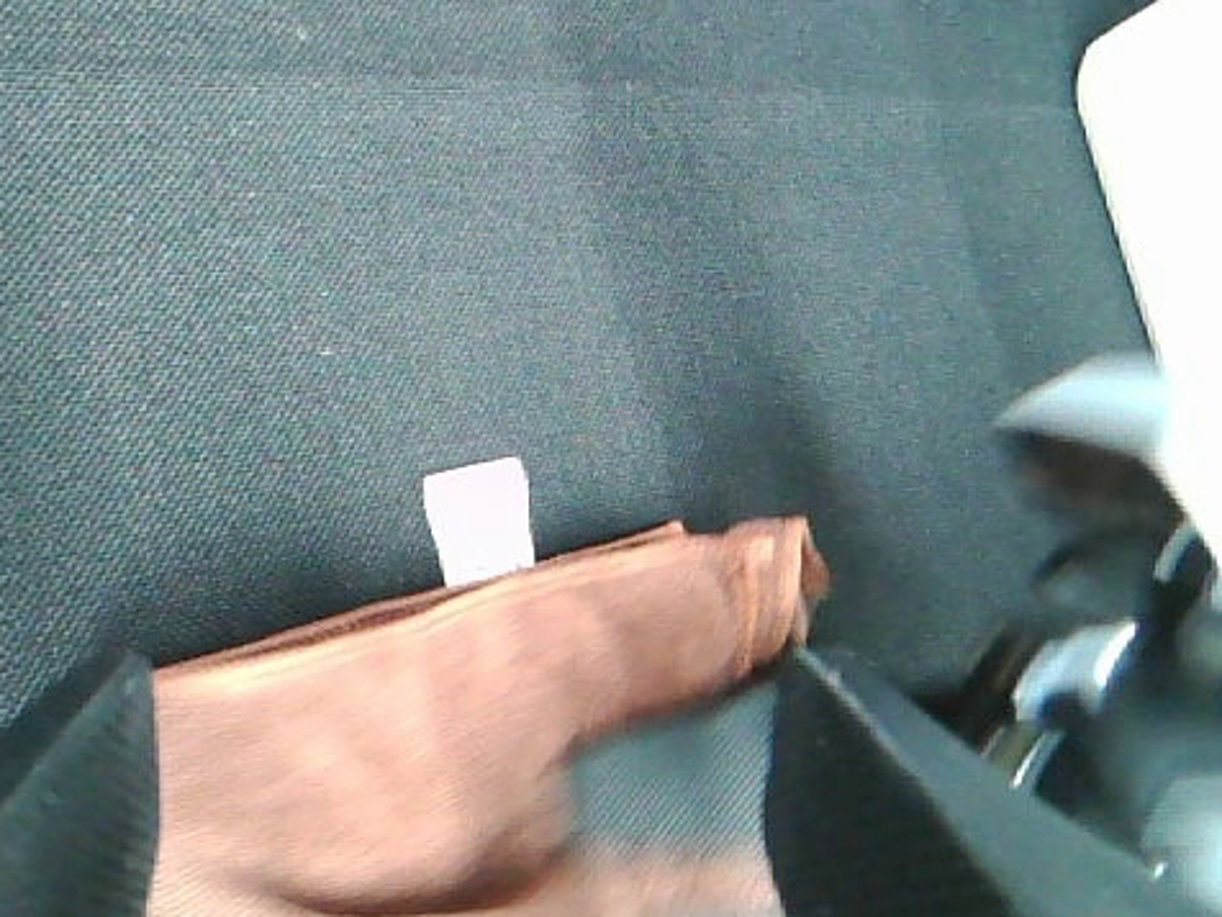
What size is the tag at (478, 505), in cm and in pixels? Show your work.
Actual size ≈ 2.8 cm
Endpoints: (468, 465), (496, 577)
Size in pixels = √((496 - 468)² + (577 - 465)²) = 115 px
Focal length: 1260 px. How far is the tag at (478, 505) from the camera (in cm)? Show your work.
Distance from the camera = focal length · actual size / size in pixels = 1260 · 2.8 / 115 = 30.7 cm
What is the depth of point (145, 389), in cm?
27.6
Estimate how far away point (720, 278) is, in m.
0.373
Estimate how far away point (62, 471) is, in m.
0.263
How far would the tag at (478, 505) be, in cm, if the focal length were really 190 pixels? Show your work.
Distance from the camera = focal length · actual size / size in pixels = 190 · 2.8 / 115 = 4.6 cm
